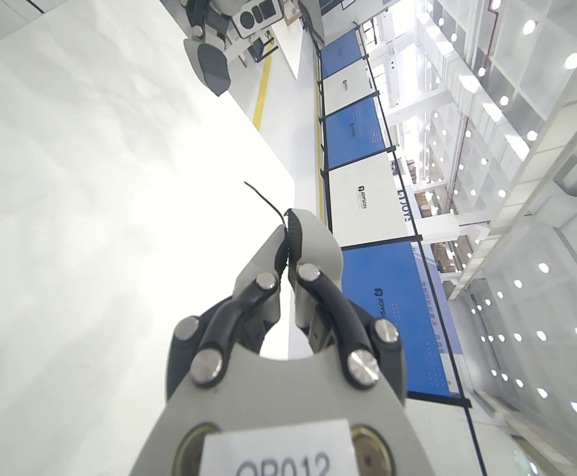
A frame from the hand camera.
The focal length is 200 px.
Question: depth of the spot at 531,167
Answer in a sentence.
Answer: The distance from the camera to the spot at 531,167 is 9.1 ft.

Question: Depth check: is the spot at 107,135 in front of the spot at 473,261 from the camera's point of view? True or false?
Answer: true

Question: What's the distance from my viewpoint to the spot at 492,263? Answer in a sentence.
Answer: Judging by eye, the spot at 492,263 is 15.0 ft from the camera.

